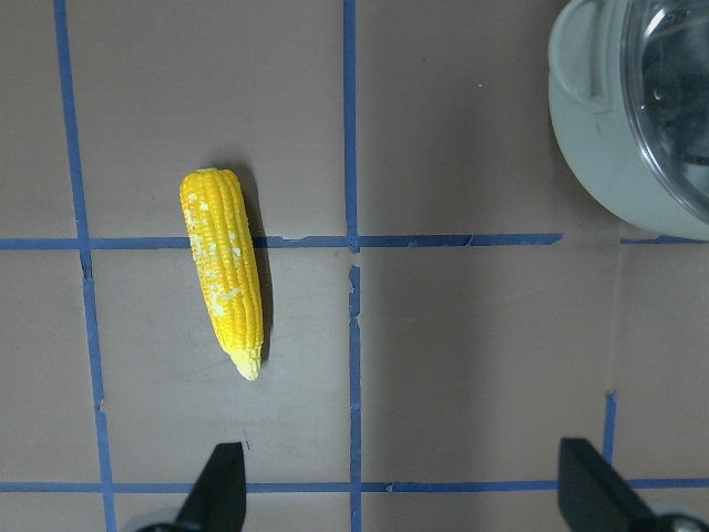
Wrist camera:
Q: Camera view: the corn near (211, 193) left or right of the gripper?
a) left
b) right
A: a
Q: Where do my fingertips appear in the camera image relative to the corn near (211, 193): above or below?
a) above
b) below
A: b
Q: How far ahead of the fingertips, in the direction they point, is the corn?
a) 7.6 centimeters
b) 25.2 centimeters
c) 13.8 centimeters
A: b
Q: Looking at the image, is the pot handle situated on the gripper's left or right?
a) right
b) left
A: a
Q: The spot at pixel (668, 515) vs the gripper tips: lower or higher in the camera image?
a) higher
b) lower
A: b
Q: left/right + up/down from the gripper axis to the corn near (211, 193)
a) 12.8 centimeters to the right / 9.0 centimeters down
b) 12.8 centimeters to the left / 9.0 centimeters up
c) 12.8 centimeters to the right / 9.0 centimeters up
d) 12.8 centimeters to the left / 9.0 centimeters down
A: b
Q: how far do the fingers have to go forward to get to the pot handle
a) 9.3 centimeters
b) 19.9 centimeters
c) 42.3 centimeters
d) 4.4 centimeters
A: b
